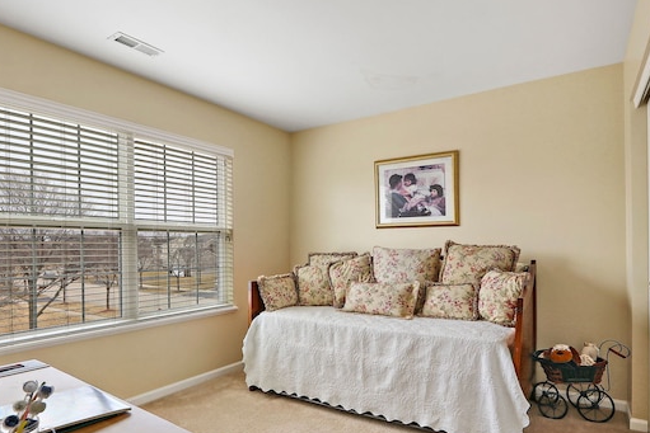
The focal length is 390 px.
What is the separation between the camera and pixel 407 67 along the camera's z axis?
2911 mm

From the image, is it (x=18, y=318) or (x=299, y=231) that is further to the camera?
(x=299, y=231)

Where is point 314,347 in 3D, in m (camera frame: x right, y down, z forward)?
(-0.07, 0.98, 2.89)

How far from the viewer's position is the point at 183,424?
264cm

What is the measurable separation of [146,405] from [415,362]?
2031 mm

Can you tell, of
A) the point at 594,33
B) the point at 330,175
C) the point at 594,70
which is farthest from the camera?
the point at 330,175

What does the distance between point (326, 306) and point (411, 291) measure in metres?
0.83

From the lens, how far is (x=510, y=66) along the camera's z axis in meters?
2.84

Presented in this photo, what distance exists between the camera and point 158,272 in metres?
3.27

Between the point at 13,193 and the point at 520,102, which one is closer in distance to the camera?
the point at 13,193

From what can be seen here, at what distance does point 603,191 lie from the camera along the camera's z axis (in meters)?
2.76

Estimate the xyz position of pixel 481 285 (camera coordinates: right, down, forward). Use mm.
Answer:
(1144, 503, 2775)

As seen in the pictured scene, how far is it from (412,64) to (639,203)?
1735 mm

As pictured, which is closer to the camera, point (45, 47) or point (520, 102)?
point (45, 47)

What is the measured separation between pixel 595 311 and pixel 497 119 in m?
1.68

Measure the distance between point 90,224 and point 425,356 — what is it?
2.44m

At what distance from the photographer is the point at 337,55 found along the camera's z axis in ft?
9.01

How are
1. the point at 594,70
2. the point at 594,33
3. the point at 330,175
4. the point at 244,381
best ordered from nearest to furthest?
the point at 594,33 → the point at 594,70 → the point at 244,381 → the point at 330,175

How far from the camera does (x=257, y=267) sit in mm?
4065

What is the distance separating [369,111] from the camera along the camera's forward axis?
151 inches

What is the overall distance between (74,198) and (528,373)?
331 centimetres

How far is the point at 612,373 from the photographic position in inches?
104

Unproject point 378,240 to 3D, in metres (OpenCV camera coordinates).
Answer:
(0.53, 0.24, 3.85)
